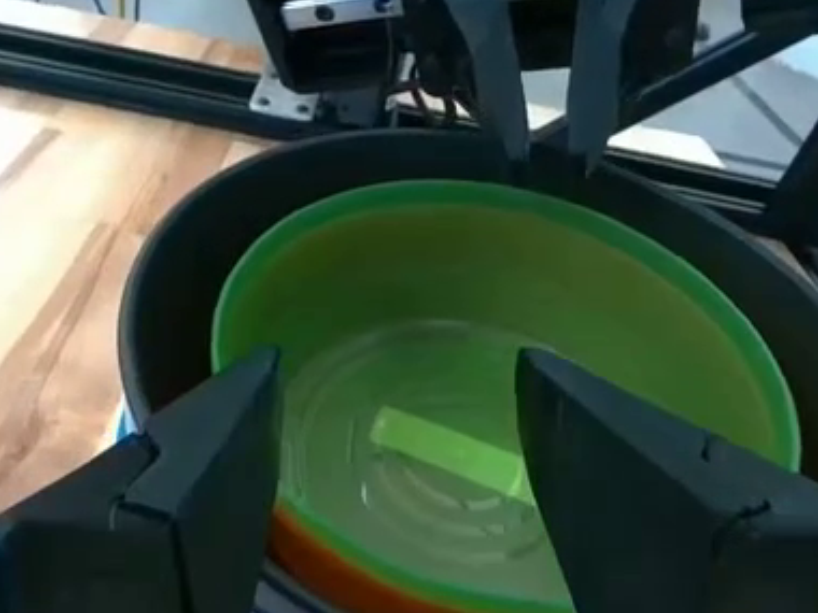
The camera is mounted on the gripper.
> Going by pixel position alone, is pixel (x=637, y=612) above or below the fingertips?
In the photo, pixel (x=637, y=612) is below the fingertips.
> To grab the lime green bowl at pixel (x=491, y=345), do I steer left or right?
Right for the lime green bowl at pixel (x=491, y=345).
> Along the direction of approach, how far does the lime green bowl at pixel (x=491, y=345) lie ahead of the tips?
Roughly 73 mm ahead of the tips.
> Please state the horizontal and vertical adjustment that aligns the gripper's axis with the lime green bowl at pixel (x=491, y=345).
The gripper should go 31 mm to the right and 33 mm down.
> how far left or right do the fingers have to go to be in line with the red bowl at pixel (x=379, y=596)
Looks like 3 mm to the left.
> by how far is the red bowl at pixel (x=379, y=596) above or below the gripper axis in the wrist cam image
Go 33 mm down.
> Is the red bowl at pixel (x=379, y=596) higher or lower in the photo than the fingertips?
In the photo, the red bowl at pixel (x=379, y=596) appears lower than the fingertips.
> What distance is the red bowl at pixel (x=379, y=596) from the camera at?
I'd estimate 110 mm.
